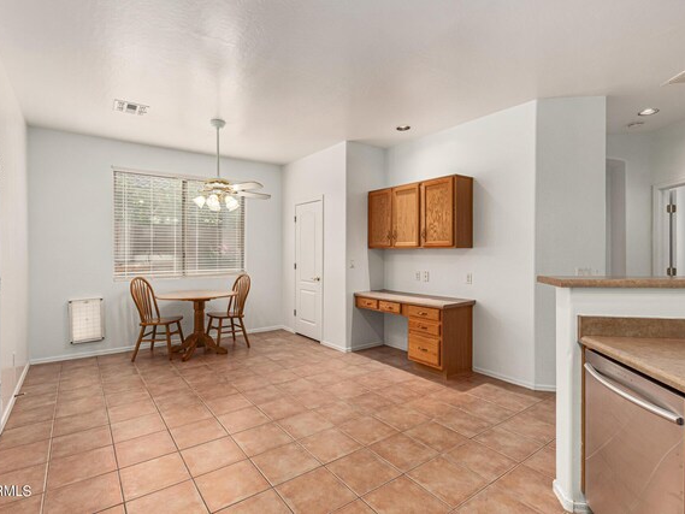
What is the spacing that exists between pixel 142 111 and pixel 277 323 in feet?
12.2

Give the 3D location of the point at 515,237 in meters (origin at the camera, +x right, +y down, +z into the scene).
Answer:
(1.74, -0.19, 3.75)

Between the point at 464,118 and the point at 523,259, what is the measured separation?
1656mm

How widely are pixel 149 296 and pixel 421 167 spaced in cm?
390

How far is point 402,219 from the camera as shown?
15.1 feet

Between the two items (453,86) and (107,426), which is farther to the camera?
(453,86)

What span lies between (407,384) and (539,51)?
304cm

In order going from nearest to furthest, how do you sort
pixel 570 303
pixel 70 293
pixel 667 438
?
pixel 667 438, pixel 570 303, pixel 70 293

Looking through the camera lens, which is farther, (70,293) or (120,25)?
(70,293)

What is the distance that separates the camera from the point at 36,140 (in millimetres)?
4233

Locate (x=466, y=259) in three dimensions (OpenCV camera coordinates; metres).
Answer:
(1.40, 0.03, 4.21)

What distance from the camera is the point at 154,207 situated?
5.08 m

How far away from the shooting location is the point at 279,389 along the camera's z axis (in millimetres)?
3542

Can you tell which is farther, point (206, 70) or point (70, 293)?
point (70, 293)

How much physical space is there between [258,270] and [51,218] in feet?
9.15

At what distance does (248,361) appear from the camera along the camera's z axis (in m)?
4.40

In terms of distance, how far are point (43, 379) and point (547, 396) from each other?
498 cm

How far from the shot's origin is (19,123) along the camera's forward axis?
3.66 meters

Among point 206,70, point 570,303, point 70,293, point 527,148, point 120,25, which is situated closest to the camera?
point 570,303

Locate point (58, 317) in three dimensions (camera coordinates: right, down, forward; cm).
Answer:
(-345, 73, 436)

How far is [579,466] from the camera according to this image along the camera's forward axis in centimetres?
191

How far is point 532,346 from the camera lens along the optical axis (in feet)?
11.8

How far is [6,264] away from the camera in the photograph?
2.91 metres
